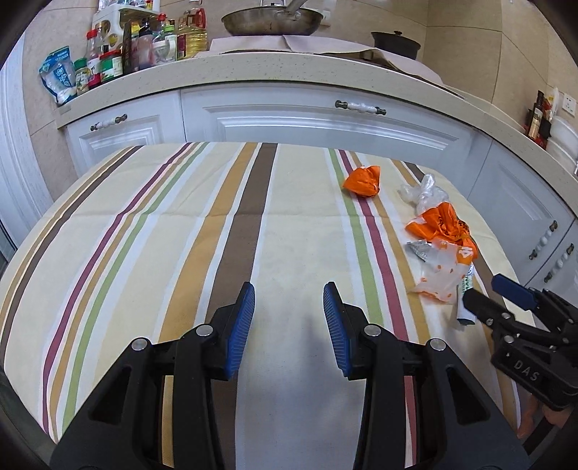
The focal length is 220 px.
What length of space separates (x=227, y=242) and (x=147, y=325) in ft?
0.353

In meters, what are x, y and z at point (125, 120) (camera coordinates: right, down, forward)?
(-0.387, -0.264, 0.366)

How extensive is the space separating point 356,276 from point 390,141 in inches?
17.14

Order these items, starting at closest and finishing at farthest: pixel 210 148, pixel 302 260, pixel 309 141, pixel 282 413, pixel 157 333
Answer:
pixel 282 413, pixel 157 333, pixel 302 260, pixel 210 148, pixel 309 141

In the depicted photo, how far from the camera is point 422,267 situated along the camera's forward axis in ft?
0.644

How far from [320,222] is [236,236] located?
90mm

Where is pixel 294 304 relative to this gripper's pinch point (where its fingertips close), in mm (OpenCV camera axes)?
(4, 20, 35)

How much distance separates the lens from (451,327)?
147 millimetres

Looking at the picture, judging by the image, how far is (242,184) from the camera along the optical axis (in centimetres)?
28.6

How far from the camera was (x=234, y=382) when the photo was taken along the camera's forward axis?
4.66 inches

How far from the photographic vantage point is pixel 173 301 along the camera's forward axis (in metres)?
0.157

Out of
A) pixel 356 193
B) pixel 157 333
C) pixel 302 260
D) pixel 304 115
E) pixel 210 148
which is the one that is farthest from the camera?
pixel 304 115

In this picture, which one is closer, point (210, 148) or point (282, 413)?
point (282, 413)

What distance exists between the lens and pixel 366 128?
1.503 ft

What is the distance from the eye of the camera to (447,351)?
5.7 centimetres

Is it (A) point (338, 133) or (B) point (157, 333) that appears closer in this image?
(B) point (157, 333)

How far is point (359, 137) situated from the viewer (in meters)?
0.472

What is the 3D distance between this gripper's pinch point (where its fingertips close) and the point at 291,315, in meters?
0.038

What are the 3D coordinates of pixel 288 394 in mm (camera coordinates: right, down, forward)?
(-1, 103, 115)

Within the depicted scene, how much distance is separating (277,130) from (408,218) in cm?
33.8

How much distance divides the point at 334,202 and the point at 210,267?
164 mm

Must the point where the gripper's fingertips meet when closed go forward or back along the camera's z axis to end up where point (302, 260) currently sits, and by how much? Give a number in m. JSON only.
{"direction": "forward", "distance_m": 0.068}

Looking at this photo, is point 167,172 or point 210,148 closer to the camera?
point 167,172

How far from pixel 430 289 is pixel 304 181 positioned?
0.209 meters

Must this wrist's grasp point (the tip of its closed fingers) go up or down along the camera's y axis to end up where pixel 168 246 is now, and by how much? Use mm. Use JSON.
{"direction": "up", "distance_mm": 22}

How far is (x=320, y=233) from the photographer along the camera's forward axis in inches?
8.88

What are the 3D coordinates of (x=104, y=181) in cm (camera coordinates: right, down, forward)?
(-33.2, -9.3, 29.0)
